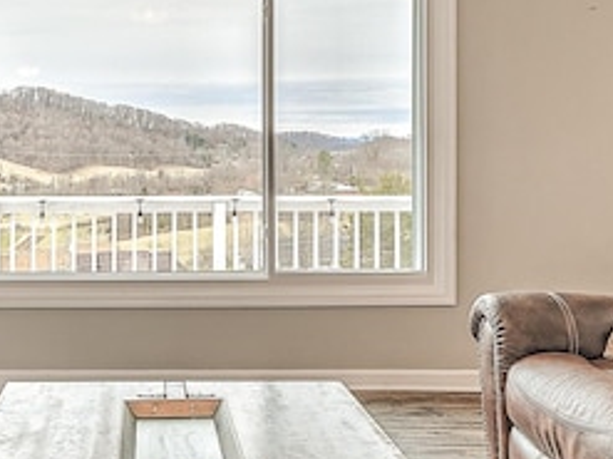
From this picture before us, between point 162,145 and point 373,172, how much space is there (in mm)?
1080

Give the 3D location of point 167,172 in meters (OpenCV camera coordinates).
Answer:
(-0.70, -0.29, 4.96)

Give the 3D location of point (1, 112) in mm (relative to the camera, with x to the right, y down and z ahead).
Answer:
(-1519, -578, 4769)

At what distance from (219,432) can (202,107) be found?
8.34 feet

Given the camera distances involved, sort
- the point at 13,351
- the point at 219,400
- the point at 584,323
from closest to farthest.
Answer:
the point at 219,400, the point at 584,323, the point at 13,351

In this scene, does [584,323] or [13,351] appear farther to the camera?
[13,351]

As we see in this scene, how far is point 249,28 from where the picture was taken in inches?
194

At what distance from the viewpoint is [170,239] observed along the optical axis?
16.5ft

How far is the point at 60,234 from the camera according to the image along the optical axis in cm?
495

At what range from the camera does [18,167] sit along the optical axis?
4809mm

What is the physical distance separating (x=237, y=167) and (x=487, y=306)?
174cm

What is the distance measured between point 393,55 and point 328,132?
0.51 metres

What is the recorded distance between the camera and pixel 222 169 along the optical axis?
4.99 meters

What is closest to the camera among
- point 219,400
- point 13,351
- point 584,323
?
point 219,400

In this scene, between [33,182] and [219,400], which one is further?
[33,182]

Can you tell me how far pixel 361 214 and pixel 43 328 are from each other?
1.72 meters

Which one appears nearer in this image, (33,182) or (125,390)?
(125,390)

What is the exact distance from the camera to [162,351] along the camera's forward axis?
4920 millimetres

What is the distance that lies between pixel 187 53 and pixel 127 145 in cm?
55

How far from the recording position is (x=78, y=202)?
495 cm

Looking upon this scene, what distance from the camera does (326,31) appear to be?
5006 mm

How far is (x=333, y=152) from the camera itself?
5073 mm

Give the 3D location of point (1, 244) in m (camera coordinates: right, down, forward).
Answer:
(-1.53, 0.08, 4.86)
